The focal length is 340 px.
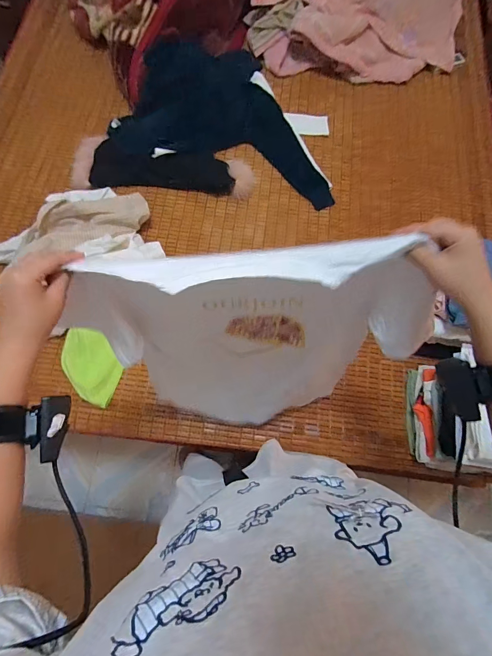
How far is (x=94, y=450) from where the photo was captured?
1300 millimetres

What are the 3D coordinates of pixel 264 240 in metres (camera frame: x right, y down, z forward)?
(0.058, -0.265, 1.037)

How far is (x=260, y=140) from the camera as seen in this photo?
3.770ft

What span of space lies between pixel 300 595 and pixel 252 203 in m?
1.031

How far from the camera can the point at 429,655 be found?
15.3 centimetres

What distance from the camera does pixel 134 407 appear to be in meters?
0.873

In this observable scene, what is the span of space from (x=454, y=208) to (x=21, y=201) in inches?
55.43

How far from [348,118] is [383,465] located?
114.7cm

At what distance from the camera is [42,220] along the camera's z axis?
94.8 cm

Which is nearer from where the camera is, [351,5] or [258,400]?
[258,400]

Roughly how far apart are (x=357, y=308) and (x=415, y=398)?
1.601 ft

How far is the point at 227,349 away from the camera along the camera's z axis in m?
0.651

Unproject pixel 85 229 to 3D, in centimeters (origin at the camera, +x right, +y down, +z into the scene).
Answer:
(-45.8, -28.0, 97.2)

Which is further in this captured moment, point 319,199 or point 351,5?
point 351,5

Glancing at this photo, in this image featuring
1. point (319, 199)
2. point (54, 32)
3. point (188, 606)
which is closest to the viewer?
point (188, 606)

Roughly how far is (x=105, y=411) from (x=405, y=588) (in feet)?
2.684

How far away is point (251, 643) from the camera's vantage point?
178 millimetres

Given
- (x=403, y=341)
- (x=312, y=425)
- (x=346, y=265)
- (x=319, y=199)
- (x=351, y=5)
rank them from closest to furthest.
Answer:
(x=346, y=265)
(x=403, y=341)
(x=312, y=425)
(x=319, y=199)
(x=351, y=5)

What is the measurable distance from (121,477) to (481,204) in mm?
1600

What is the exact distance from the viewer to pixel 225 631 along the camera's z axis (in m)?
0.188

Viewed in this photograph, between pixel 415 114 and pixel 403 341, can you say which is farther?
pixel 415 114

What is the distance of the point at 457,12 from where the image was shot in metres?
1.339

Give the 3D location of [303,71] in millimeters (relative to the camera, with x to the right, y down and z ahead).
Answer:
(210, -939, 1249)
